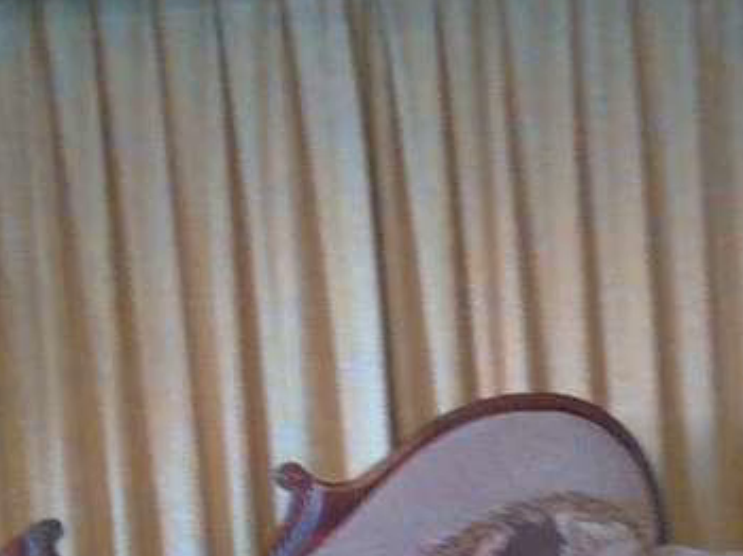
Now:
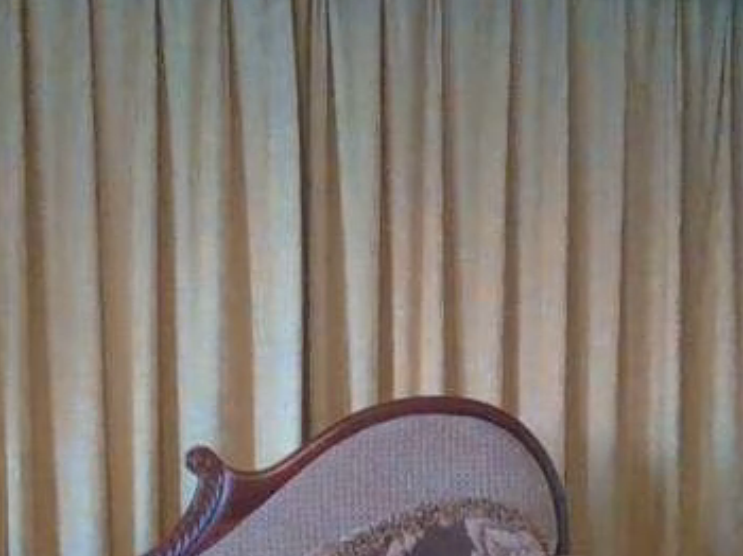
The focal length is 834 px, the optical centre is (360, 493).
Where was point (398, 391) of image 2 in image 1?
[482, 391]
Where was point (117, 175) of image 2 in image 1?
[194, 208]
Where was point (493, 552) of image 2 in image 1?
[587, 546]
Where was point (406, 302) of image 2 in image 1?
[485, 302]
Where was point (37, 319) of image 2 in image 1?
[129, 354]
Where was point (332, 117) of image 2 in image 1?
[396, 128]
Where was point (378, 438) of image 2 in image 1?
[465, 440]
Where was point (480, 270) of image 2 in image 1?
[558, 262]
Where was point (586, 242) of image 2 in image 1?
[667, 222]
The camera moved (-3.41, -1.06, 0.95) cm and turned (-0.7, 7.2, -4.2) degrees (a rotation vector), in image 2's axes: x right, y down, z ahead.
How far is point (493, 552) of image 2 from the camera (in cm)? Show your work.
Match in image 1: (587, 546)
Lens distortion: small
With the camera's turn undone = (587, 546) rotated by (0.7, -7.2, 4.2) degrees = (474, 547)
Parallax in x = 474 - 493 = -19 px
Pixels from centre = 474 - 360 = 114 px
Depth = (focal length × move right - pixels from centre × move ahead) / parallax = (834 × (-3.41) - 114 × 0.95) / (-19) = (-2843.94 - 108.3) / (-19) = -2952.24 / (-19) = 155.4 cm
